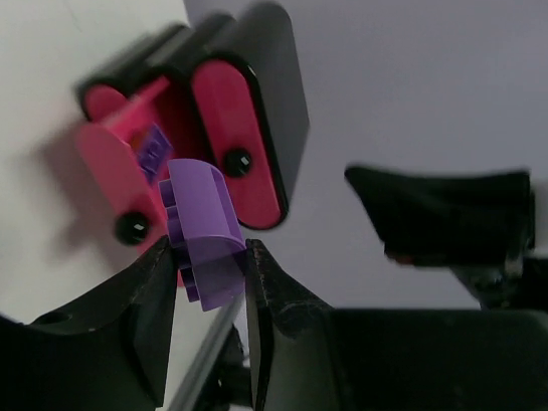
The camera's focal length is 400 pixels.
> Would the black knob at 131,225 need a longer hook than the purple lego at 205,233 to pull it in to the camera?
yes
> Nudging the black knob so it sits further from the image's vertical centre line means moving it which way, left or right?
left
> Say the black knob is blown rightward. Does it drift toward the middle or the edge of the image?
the middle
